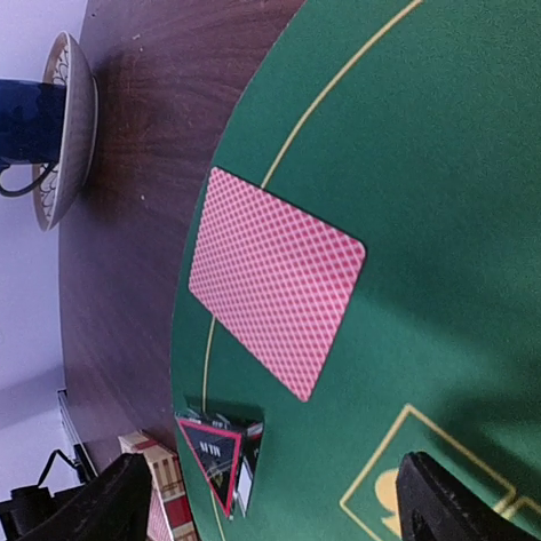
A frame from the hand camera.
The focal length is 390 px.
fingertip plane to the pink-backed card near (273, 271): 3 inches.
